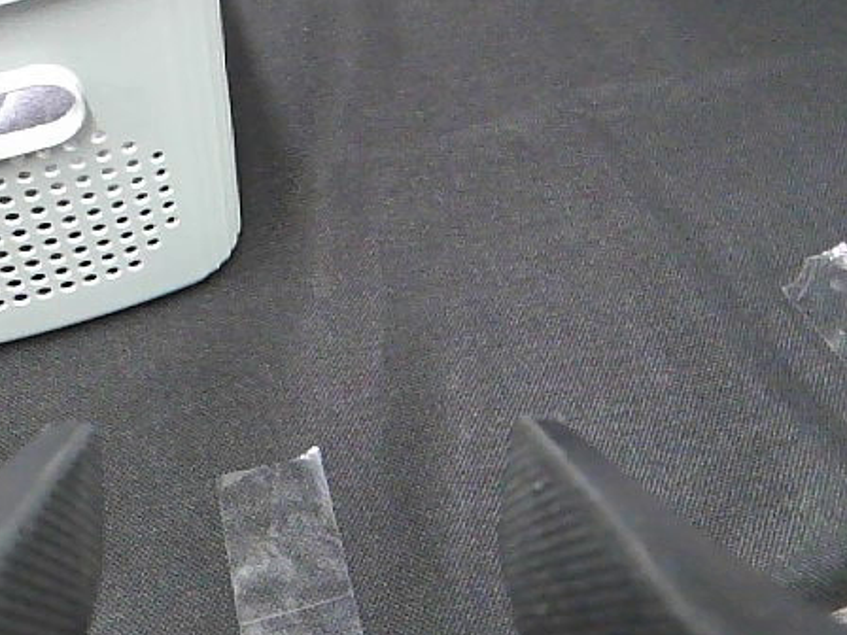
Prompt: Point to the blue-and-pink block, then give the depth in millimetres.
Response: I can't find the blue-and-pink block in this picture.

Prompt: how far from the grey perforated basket are the gripper tips right now
Response: ~282 millimeters

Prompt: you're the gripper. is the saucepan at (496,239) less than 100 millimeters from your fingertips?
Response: There isn't a saucepan in this view.

